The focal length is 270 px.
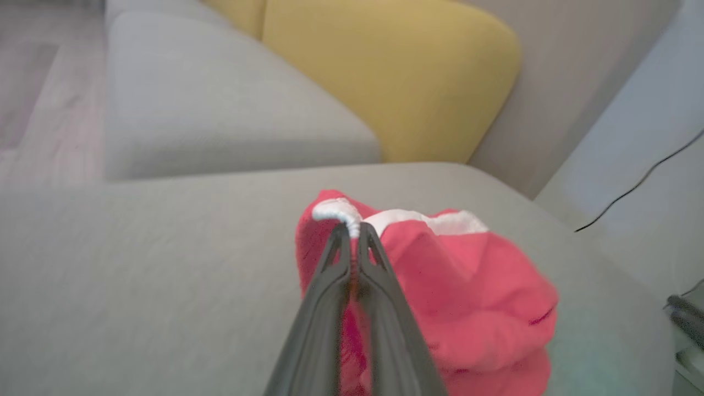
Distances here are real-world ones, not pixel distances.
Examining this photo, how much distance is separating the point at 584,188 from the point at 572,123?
32.4 cm

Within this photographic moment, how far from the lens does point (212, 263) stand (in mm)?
205

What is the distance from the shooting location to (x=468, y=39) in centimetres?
58.8

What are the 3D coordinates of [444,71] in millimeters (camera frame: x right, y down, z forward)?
(216, -325, 621)

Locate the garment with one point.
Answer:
(467, 307)

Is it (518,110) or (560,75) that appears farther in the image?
(518,110)

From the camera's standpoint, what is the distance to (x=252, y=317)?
181 mm

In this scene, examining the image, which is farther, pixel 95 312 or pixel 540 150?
pixel 540 150

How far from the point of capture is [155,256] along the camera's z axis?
0.648ft

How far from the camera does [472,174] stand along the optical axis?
0.564m

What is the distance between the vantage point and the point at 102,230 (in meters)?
0.204

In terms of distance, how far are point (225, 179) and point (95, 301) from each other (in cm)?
17.1

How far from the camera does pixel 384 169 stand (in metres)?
0.447

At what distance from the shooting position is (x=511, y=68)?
2.288ft

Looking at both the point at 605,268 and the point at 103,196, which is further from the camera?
the point at 605,268

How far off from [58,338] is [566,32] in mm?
1028

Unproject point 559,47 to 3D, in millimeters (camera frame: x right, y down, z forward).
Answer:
(542, -427, 676)

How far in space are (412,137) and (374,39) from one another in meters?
0.310
